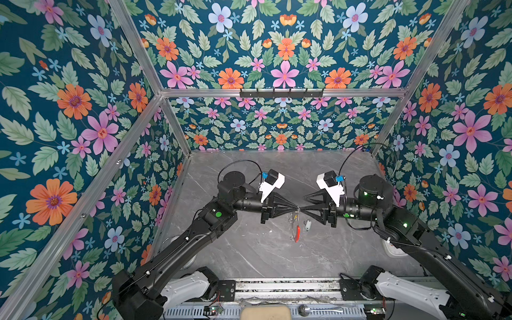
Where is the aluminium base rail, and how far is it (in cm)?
(306, 290), 76.4 cm
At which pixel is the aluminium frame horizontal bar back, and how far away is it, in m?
(397, 93), 0.953 m
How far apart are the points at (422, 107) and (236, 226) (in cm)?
101.1
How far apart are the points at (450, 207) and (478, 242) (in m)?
0.141
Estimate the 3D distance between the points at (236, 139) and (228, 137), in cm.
5.0
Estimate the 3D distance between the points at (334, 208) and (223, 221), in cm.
28.7
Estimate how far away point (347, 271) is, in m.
0.802
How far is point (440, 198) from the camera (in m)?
0.792
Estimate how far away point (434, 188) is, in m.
0.825
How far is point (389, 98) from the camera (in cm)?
99.3
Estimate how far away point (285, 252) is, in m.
0.852
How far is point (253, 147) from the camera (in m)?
1.247
